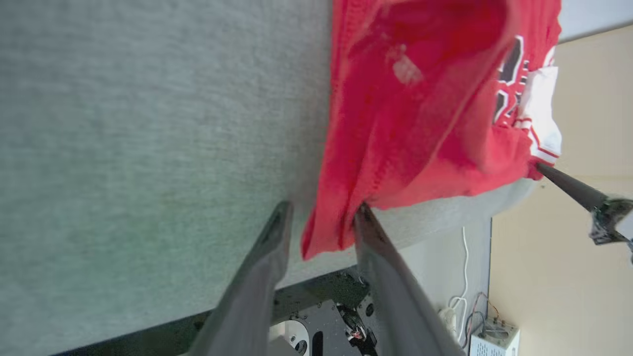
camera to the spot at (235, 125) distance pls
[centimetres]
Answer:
8.1cm
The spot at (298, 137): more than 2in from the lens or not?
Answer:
yes
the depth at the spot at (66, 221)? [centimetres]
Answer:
6.3cm
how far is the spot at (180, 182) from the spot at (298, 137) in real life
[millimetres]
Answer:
45mm
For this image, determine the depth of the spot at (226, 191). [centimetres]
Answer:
8.8cm
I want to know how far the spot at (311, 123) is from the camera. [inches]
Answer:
4.0in
